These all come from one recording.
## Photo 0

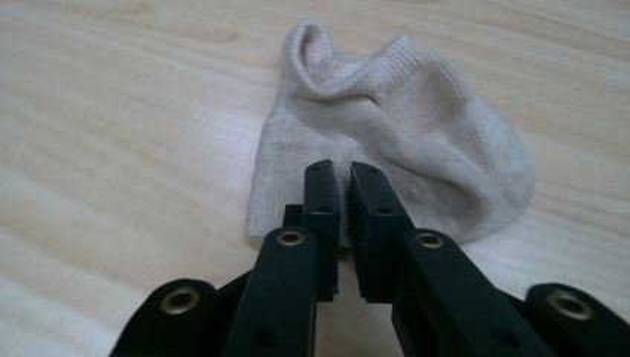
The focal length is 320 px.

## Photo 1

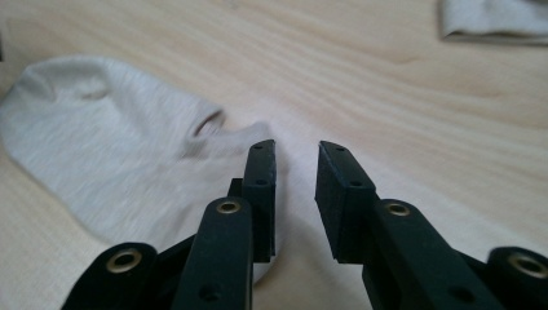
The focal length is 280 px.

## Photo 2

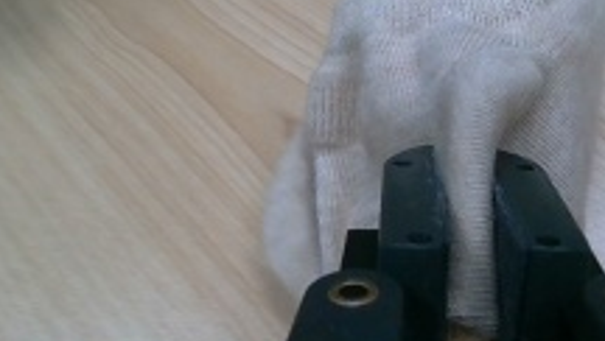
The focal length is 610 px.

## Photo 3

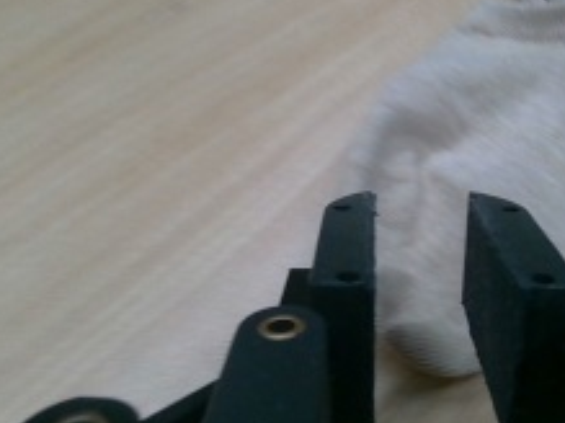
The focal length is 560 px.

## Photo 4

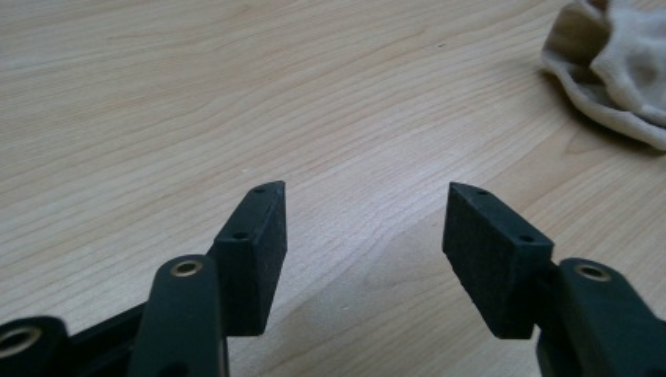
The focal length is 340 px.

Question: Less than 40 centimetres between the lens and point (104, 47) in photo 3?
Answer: Yes.

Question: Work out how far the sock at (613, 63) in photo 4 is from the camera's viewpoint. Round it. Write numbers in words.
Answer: Seventeen centimetres.

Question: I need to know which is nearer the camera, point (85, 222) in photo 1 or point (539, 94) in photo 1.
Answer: Point (85, 222) in photo 1.

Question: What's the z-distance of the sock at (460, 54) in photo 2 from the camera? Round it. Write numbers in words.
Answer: Nine centimetres.

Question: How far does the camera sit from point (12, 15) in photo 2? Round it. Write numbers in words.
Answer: Twenty-two centimetres.

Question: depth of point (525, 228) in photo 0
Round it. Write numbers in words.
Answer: Eleven centimetres.

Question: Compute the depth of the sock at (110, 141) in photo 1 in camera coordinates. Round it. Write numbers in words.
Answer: Fifteen centimetres.

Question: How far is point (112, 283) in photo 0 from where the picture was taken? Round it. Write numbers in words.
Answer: Eleven centimetres.

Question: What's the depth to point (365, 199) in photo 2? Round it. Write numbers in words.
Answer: Eleven centimetres.

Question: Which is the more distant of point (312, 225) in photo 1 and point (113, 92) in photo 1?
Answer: Point (113, 92) in photo 1.

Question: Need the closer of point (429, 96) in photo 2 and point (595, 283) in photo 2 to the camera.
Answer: Point (595, 283) in photo 2.

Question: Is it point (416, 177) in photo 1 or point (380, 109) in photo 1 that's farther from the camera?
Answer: Point (380, 109) in photo 1.

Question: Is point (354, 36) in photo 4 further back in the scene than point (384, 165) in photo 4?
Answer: Yes.

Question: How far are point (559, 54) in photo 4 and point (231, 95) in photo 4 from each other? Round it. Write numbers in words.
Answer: Nineteen centimetres.

